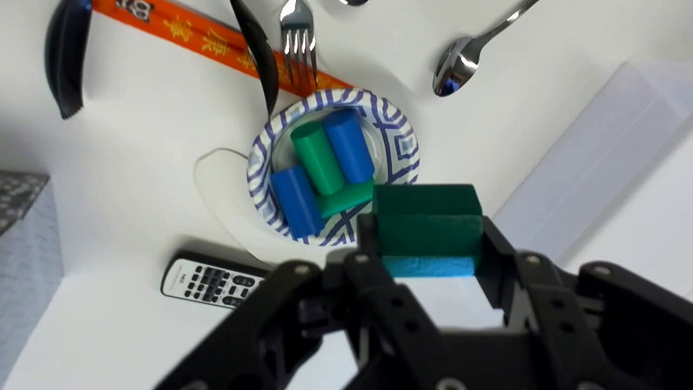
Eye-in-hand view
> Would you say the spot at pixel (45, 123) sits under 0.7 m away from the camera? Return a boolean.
True
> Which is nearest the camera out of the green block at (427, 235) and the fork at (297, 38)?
green block
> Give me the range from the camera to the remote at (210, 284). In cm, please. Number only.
37.4
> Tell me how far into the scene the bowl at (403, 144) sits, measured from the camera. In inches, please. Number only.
13.4
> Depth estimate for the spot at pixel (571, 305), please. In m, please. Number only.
0.096
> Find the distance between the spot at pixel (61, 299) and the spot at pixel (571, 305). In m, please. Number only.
0.425
